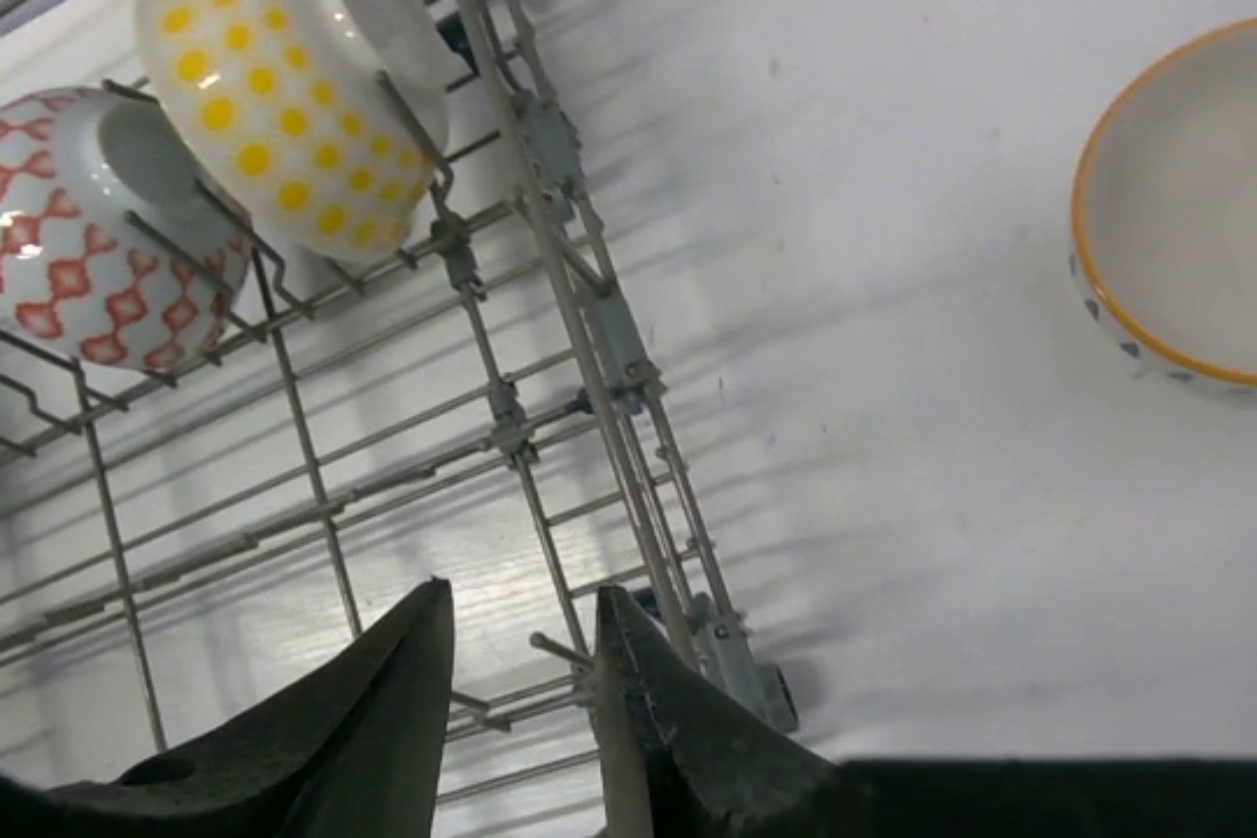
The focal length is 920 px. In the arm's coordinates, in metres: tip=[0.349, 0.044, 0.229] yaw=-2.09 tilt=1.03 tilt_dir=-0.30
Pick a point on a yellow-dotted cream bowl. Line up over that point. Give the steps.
Yellow-dotted cream bowl: at (292, 91)
Where the gripper would land: (740, 605)
Gap right in the picture ≈ -0.113 m
Gap up in the picture ≈ 0.159 m
Picture right, in the arm's axes = (cos(yaw), sin(yaw)) = (cos(-2.09), sin(-2.09)) = (-0.496, -0.868)
Picture up, in the arm's axes = (-sin(yaw), cos(yaw)) = (0.868, -0.496)
Move = gap right · picture right + gap up · picture up = -0.113 · (-0.496, -0.868) + 0.159 · (0.868, -0.496) = (0.194, 0.019) m
Goal = tip + move = (0.349, 0.044) + (0.194, 0.019) = (0.543, 0.063) m
Length of the move = √(0.194² + 0.019²) = 0.195 m
Lined up already (within 0.02 m)? 0.195 ≥ 0.02, so no
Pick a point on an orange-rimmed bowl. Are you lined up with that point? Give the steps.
Orange-rimmed bowl: at (1183, 208)
Where the gripper would land: (740, 605)
Gap right in the picture ≈ 0.154 m
Gap up in the picture ≈ 0.133 m
Picture right, in the arm's axes = (cos(yaw), sin(yaw)) = (cos(-2.09), sin(-2.09)) = (-0.496, -0.868)
Picture up, in the arm's axes = (-sin(yaw), cos(yaw)) = (0.868, -0.496)
Move = gap right · picture right + gap up · picture up = 0.154 · (-0.496, -0.868) + 0.133 · (0.868, -0.496) = (0.039, -0.200) m
Goal = tip + move = (0.349, 0.044) + (0.039, -0.200) = (0.388, -0.156) m
Length of the move = √(0.039² + (-0.200)²) = 0.204 m
Lined up (within 0.02 m)? 0.204 ≥ 0.02, so no
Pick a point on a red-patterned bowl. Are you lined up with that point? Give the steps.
Red-patterned bowl: at (68, 219)
Where the gripper would land: (740, 605)
Gap right in the picture ≈ -0.210 m
Gap up in the picture ≈ 0.134 m
Picture right, in the arm's axes = (cos(yaw), sin(yaw)) = (cos(-2.09), sin(-2.09)) = (-0.496, -0.868)
Picture up, in the arm's axes = (-sin(yaw), cos(yaw)) = (0.868, -0.496)
Move = gap right · picture right + gap up · picture up = -0.210 · (-0.496, -0.868) + 0.134 · (0.868, -0.496) = (0.220, 0.116) m
Goal = tip + move = (0.349, 0.044) + (0.220, 0.116) = (0.569, 0.160) m
Length of the move = √(0.220² + 0.116²) = 0.249 m
Lined up (within 0.02 m)? 0.249 ≥ 0.02, so no
